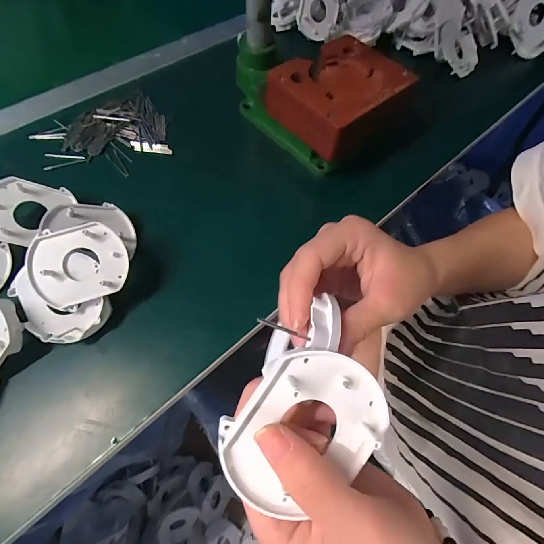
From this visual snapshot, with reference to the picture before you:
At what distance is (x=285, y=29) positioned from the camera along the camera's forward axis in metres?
0.460

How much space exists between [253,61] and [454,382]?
40.4cm

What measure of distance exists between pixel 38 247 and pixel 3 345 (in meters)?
0.074

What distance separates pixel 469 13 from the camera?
1.541 ft

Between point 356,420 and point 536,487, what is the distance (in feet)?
0.471

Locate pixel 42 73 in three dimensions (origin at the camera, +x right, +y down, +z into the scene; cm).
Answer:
(-84.0, -72.6, 114.4)

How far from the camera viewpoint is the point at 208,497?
52.6 cm

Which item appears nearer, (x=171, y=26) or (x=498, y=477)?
(x=498, y=477)

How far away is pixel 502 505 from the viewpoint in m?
0.179

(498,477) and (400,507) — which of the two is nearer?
(400,507)

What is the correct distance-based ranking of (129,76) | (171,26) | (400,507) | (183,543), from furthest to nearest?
(171,26), (183,543), (129,76), (400,507)

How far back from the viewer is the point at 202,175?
0.355 metres

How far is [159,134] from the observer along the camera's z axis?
350 mm

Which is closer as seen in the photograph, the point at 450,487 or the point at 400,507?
the point at 400,507

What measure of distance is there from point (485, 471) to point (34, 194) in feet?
1.342

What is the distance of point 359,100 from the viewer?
0.294 meters

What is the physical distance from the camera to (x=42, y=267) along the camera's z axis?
0.238m

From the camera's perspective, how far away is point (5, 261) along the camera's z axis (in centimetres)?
26.8

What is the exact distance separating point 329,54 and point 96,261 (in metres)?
0.307

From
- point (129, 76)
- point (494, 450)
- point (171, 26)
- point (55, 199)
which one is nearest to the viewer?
point (494, 450)

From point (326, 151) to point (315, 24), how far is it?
0.272m

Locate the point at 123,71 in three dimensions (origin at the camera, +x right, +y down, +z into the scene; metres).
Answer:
(-0.195, -0.263, 0.412)

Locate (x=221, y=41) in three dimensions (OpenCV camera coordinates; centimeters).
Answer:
(-7.6, -34.8, 47.2)
